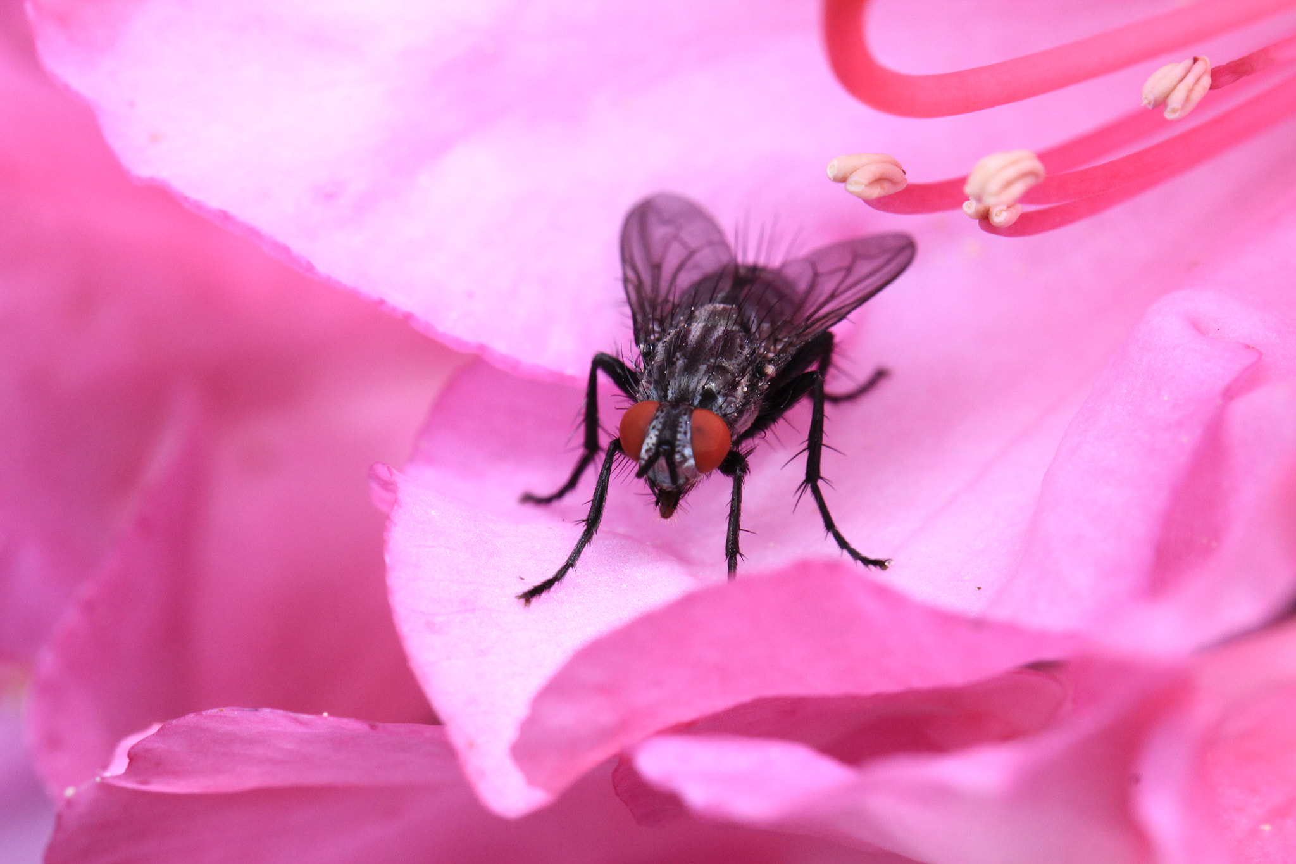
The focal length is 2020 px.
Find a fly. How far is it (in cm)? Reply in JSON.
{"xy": [721, 361], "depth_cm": 5.5}
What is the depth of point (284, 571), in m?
0.060
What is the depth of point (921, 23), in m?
0.056
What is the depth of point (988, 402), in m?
0.051
